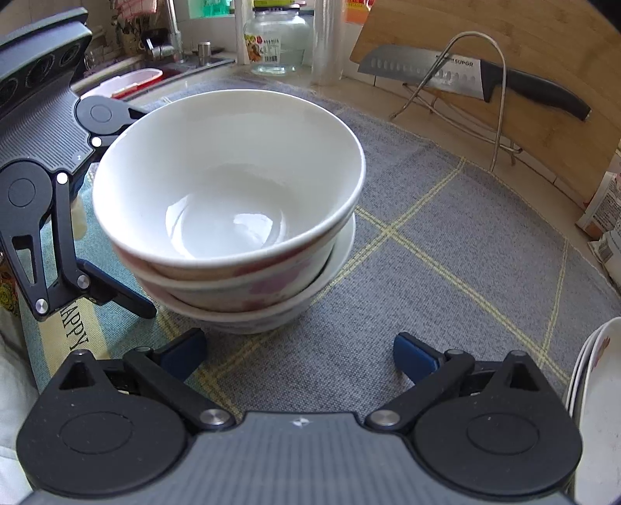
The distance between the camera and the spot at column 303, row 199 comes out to 13.3 cm.
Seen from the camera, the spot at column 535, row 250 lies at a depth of 19.5 cm.
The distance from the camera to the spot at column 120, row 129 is 15.6 cm.
